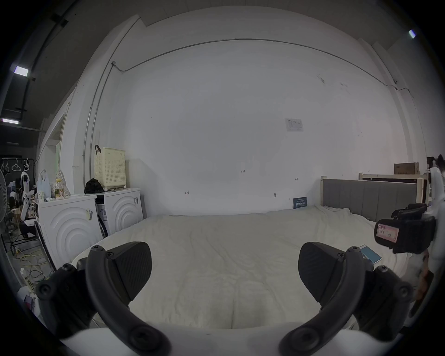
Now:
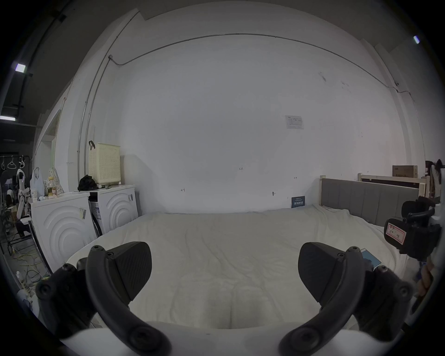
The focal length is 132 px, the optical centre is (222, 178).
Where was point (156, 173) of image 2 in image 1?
[160, 176]
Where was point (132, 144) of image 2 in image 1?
[136, 148]
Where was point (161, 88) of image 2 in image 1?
[164, 94]
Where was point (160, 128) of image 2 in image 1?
[164, 133]
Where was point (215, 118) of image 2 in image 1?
[217, 122]
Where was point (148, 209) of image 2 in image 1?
[153, 211]
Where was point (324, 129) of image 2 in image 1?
[323, 131]
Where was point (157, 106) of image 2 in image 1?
[161, 112]
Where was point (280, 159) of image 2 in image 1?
[281, 161]
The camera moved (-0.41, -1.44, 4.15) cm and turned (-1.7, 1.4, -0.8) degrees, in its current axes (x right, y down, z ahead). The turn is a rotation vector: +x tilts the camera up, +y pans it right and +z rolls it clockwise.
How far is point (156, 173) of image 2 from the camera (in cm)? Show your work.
Match in image 1: (160, 176)
Lens distortion: too large to triangulate
Estimated depth: about 144.5 cm
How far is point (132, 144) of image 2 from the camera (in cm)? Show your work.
Match in image 1: (136, 148)
Lens distortion: too large to triangulate
Estimated depth: about 146.6 cm
